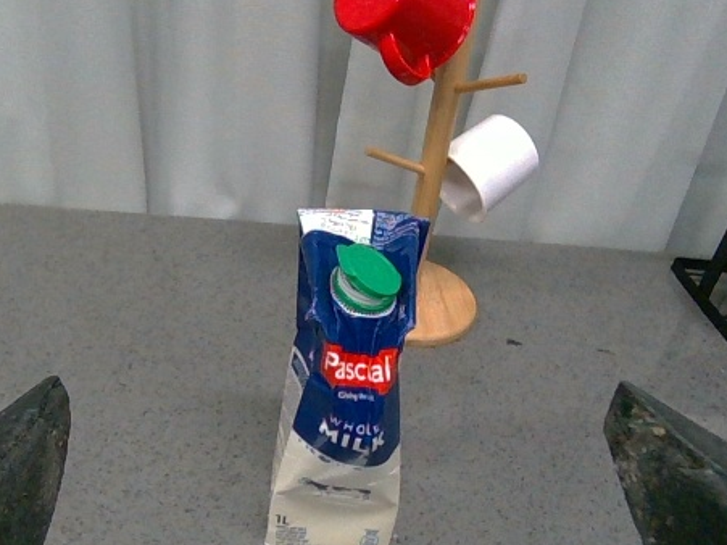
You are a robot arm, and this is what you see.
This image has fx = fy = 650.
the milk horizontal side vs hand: right
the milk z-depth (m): 0.289
